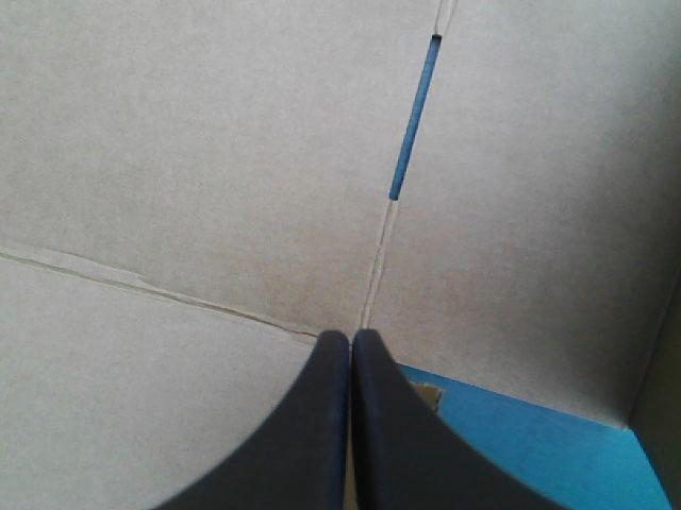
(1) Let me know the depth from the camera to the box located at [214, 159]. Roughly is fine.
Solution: approx. 202 mm
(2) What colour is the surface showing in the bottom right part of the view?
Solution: Blue
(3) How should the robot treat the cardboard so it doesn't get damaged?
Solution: Gently, without crushing or poking it
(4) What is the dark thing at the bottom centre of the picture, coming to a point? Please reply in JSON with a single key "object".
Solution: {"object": "gripper fingers"}
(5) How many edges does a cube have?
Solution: A cube has twelve edges.
